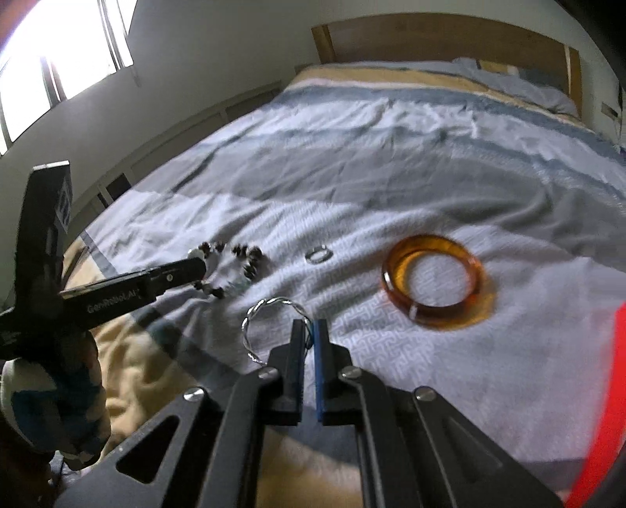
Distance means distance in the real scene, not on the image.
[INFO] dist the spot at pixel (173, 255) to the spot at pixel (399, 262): 9.5 inches.
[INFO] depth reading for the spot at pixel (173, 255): 9.9 inches.
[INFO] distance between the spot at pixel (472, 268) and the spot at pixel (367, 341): 3.7 inches.
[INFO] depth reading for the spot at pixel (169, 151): 43.7 inches.
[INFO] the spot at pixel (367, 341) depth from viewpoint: 5.4 inches.
